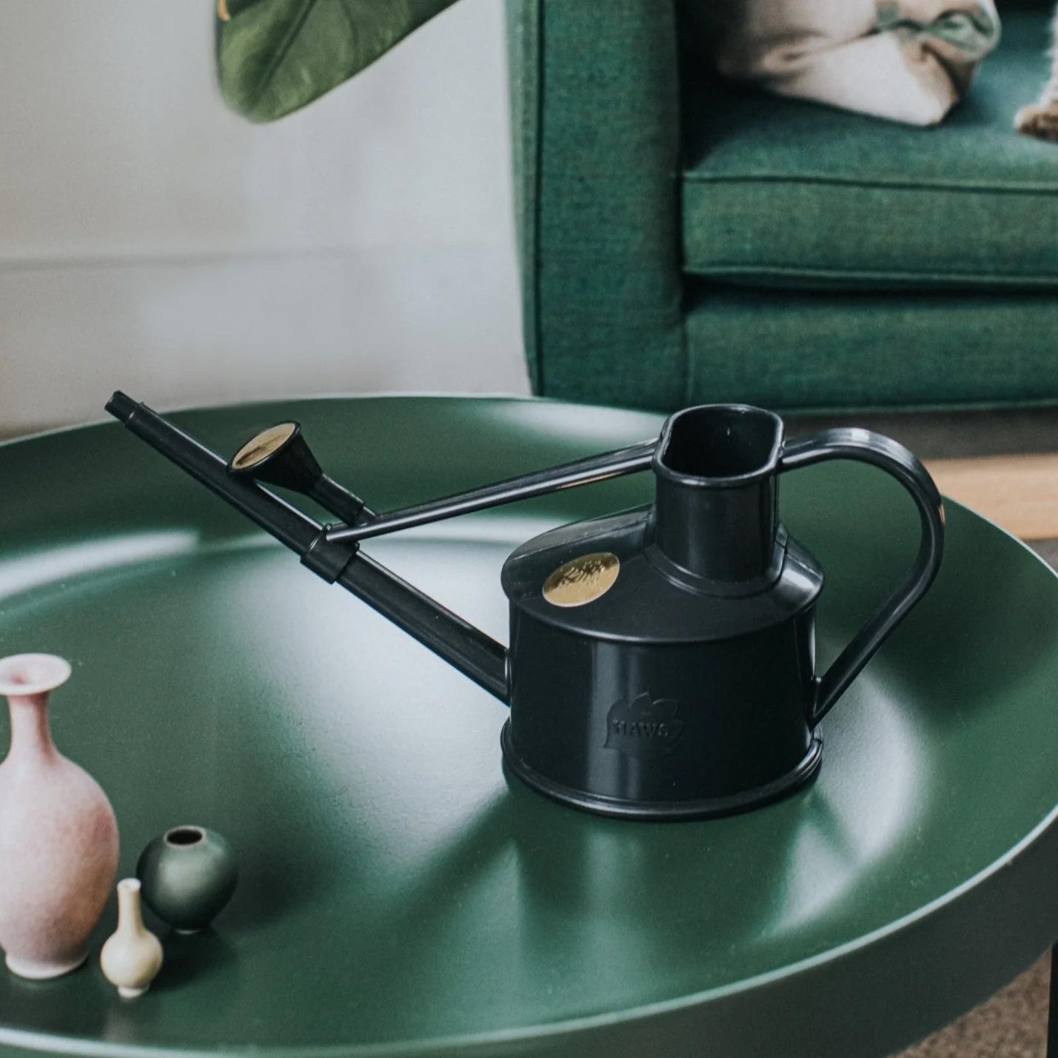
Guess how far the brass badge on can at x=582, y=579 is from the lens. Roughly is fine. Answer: The depth of the brass badge on can at x=582, y=579 is 92cm.
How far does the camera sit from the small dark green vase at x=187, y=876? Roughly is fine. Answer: The small dark green vase at x=187, y=876 has a depth from the camera of 83cm.
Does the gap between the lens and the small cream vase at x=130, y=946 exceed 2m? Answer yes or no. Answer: No
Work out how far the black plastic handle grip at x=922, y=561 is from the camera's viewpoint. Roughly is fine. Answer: The depth of the black plastic handle grip at x=922, y=561 is 91cm.
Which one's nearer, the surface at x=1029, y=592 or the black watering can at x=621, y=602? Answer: Weighing the surface at x=1029, y=592 against the black watering can at x=621, y=602 for camera distance, the nearer is the black watering can at x=621, y=602.
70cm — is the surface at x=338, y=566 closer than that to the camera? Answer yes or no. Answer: No
